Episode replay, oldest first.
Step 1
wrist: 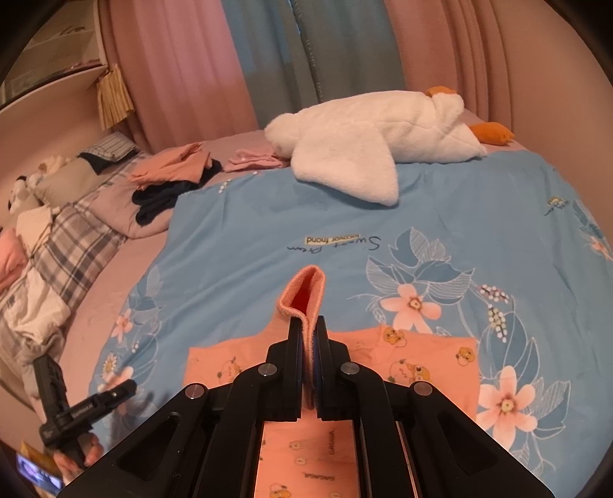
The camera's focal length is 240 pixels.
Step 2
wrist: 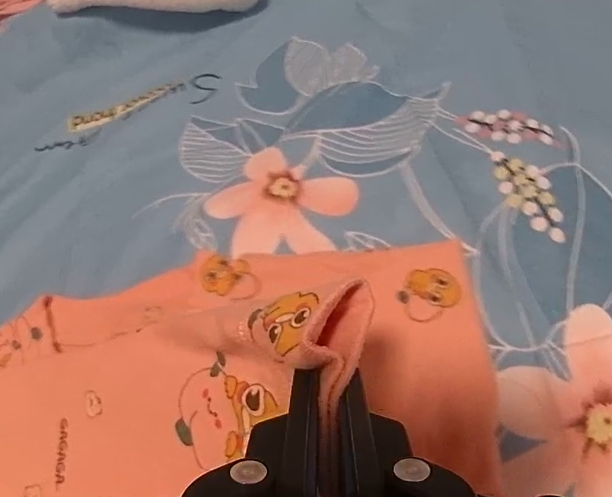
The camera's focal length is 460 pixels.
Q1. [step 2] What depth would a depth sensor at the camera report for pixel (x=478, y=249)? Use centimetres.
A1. Pixel (x=478, y=249) sits about 20.4 centimeters away.

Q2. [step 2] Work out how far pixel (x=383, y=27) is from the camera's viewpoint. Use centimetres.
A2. Pixel (x=383, y=27) sits about 31.8 centimeters away.

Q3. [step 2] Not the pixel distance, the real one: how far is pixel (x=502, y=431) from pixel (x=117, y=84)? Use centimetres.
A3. I get 41.1 centimeters.

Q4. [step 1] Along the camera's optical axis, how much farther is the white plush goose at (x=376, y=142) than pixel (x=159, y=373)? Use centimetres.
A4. 11.4 centimeters behind.

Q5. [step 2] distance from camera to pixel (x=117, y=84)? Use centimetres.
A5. About 39.1 centimeters.

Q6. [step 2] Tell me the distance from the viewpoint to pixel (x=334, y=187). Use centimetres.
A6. I'd estimate 25.1 centimeters.

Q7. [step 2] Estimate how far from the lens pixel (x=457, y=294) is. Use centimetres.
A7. That's 18.6 centimeters.

